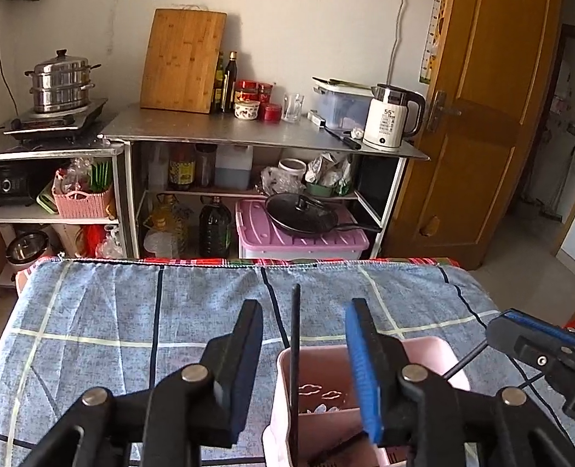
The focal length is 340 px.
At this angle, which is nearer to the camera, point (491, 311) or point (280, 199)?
point (491, 311)

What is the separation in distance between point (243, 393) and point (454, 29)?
1466 millimetres

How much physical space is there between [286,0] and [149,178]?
96.5 centimetres

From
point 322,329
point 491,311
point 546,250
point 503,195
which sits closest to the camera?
point 322,329

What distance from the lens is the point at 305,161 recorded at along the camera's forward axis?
5.190 feet

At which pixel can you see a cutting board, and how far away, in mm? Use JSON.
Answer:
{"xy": [183, 61], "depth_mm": 1200}

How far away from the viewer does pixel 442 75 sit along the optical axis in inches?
45.85

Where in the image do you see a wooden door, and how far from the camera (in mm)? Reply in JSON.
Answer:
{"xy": [483, 86], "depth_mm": 1216}

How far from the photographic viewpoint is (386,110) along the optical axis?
111.2 cm

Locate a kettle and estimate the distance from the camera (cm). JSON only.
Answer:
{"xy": [388, 117], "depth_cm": 112.2}

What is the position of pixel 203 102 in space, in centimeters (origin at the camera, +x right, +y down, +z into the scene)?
(-35.2, -53.6, 128.7)

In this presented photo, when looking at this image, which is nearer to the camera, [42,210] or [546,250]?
[42,210]

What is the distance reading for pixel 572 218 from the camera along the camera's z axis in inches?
81.63

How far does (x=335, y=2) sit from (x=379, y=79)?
434 millimetres

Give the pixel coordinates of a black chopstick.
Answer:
(295,339)

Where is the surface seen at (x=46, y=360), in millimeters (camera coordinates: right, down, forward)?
(-288, 153, 306)

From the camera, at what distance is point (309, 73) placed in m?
1.39

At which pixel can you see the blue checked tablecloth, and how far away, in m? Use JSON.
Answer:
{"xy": [115, 339], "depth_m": 0.364}

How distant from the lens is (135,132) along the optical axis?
978 millimetres

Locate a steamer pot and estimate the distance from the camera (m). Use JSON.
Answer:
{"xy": [60, 80], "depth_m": 0.882}

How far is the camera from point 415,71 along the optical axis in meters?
1.49

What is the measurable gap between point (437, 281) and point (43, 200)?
48.89 inches

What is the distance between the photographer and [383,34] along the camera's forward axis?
1.35m
